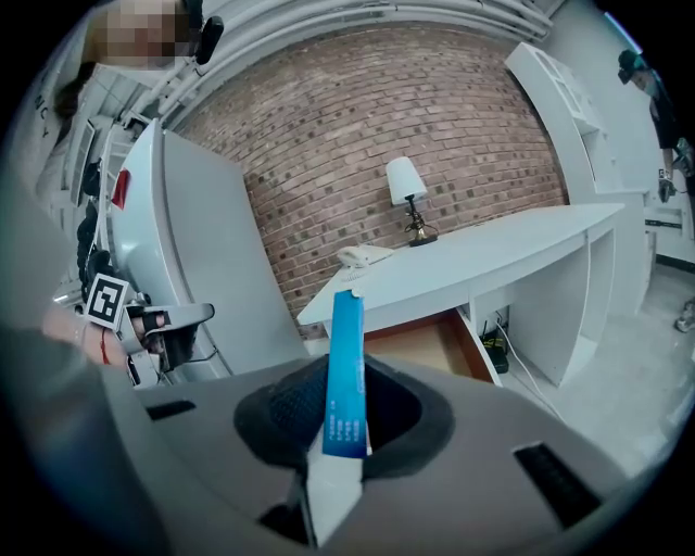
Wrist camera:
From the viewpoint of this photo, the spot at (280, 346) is 713 millimetres away.
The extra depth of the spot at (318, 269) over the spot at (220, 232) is 346 millimetres.
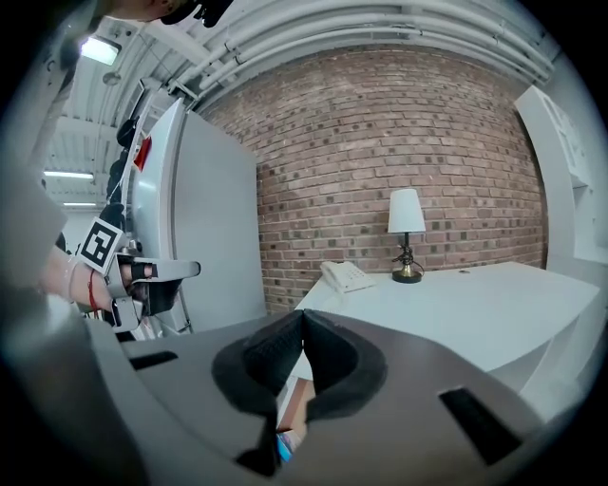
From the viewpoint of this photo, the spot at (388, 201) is 644 millimetres away.
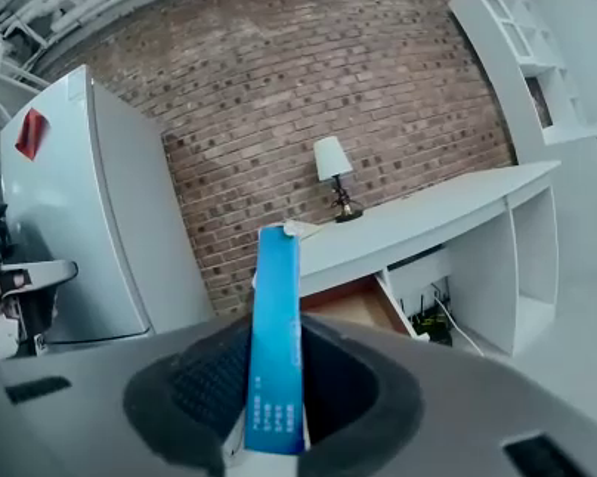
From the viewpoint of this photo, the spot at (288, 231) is 119 millimetres away.
